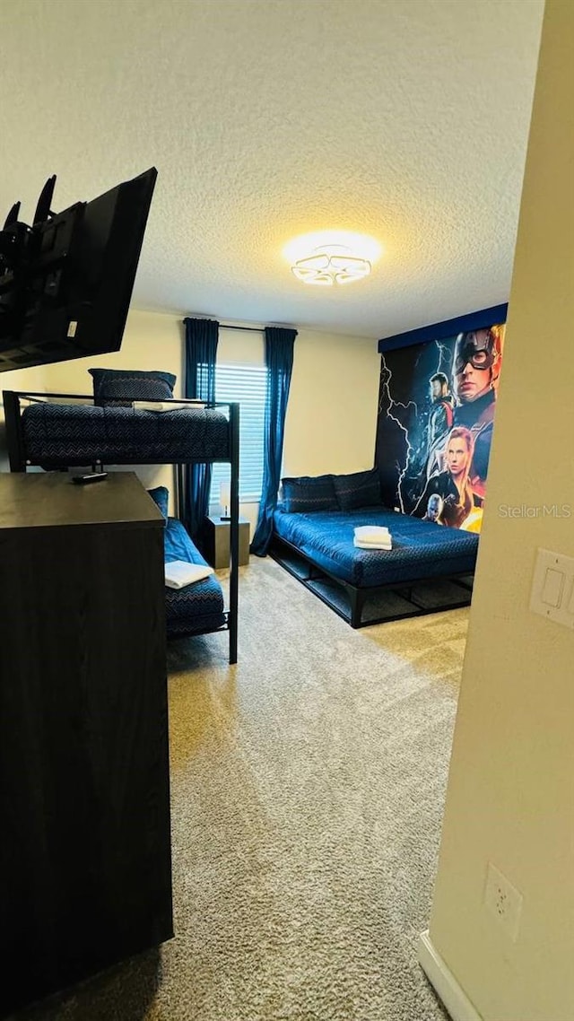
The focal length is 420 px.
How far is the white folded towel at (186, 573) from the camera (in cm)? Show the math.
Endpoints: (164, 574), (213, 573)
Actual span ≈ 29.6 cm
Span in the image = √((213 − 164)² + (574 − 573)²) = 49 px
Depth = focal length × actual span / span in the image = 420 × 29.6 / 49 = 253.7 cm
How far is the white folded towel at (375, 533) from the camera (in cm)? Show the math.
Endpoints: (353, 533), (391, 535)
Actual span ≈ 29.0 cm
Span in the image = √((391 − 353)² + (535 − 533)²) = 38 px
Depth = focal length × actual span / span in the image = 420 × 29.0 / 38 = 320.5 cm
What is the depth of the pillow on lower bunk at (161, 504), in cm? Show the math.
Endpoints: (149, 489), (167, 519)
Actual span ≈ 30.5 cm
Span in the image = √((167 − 149)² + (519 − 489)²) = 35 px
Depth = focal length × actual span / span in the image = 420 × 30.5 / 35 = 366.0 cm
